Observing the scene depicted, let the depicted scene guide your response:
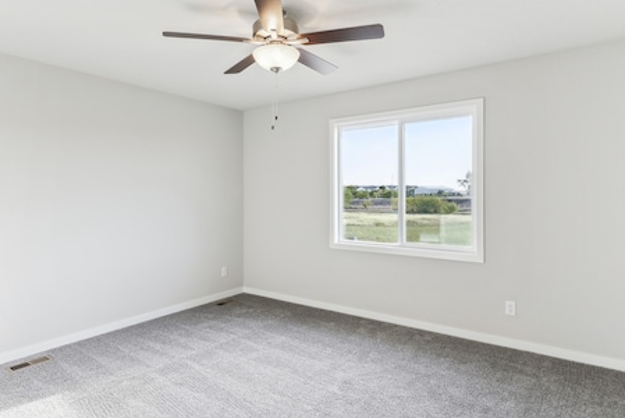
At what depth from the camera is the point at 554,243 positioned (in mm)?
3251

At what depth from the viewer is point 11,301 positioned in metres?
3.23

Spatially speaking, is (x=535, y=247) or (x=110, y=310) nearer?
(x=535, y=247)

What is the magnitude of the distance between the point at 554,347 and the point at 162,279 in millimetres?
3841

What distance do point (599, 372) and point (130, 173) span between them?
445 cm

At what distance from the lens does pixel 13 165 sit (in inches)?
126

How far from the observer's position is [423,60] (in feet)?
11.0

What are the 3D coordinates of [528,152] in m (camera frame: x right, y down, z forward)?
(1.83, -0.48, 3.34)

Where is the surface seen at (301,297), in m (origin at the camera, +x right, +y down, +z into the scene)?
(-0.14, 1.07, 4.85)

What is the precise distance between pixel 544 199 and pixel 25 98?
14.5 ft

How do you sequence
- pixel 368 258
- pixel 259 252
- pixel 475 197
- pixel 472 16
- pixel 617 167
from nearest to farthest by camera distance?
pixel 472 16
pixel 617 167
pixel 475 197
pixel 368 258
pixel 259 252

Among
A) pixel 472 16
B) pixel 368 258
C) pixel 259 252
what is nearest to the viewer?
pixel 472 16

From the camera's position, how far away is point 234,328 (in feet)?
13.1

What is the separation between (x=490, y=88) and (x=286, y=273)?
307 centimetres

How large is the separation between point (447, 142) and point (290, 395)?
8.78 ft

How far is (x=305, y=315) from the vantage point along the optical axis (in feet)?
14.4

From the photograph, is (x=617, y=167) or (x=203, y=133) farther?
(x=203, y=133)

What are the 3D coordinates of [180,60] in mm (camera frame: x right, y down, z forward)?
(-1134, -1273, 3324)

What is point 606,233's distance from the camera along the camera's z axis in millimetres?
3040

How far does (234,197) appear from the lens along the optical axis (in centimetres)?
523

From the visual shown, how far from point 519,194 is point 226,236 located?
3424 millimetres

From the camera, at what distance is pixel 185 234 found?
4.64 metres
